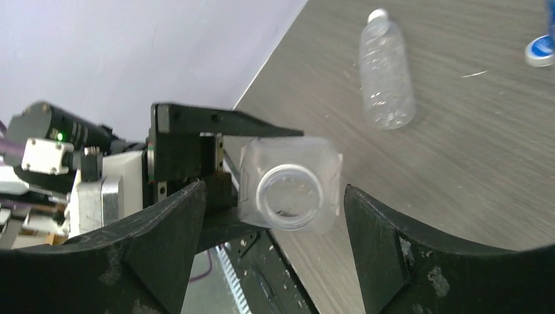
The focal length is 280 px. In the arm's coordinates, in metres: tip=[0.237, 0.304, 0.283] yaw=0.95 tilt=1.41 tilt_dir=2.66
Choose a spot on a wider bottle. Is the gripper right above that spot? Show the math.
Wider bottle: at (390, 103)
Where the gripper would land: (313, 205)
Offset right in the image ≈ 0.013 m
Offset up in the image ≈ 0.169 m
Image right, in the arm's axes = (cos(yaw), sin(yaw)) = (cos(0.95), sin(0.95)) = (0.582, 0.813)
Image up, in the arm's axes = (-sin(yaw), cos(yaw)) = (-0.813, 0.582)
Move = offset right * image right + offset up * image up = 0.013 * (0.582, 0.813) + 0.169 * (-0.813, 0.582) = (-0.130, 0.109) m
Target = tip + move = (0.237, 0.304) + (-0.130, 0.109) = (0.107, 0.413) m
Length of the move = sqrt((-0.130)^2 + 0.109^2) = 0.170 m
Lined up (within 0.02 m)? 0.170 >= 0.02, so no
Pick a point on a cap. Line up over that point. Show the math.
Cap: at (540, 58)
Where the gripper would land: (313, 205)
Offset right in the image ≈ 0.160 m
Offset up in the image ≈ 0.181 m
Image right, in the arm's axes = (cos(yaw), sin(yaw)) = (cos(0.95), sin(0.95)) = (0.582, 0.813)
Image up, in the arm's axes = (-sin(yaw), cos(yaw)) = (-0.813, 0.582)
Move = offset right * image right + offset up * image up = 0.160 * (0.582, 0.813) + 0.181 * (-0.813, 0.582) = (-0.054, 0.235) m
Target = tip + move = (0.237, 0.304) + (-0.054, 0.235) = (0.183, 0.539) m
Length of the move = sqrt((-0.054)^2 + 0.235^2) = 0.241 m
Lined up before moving (within 0.02 m)? 0.241 >= 0.02, so no
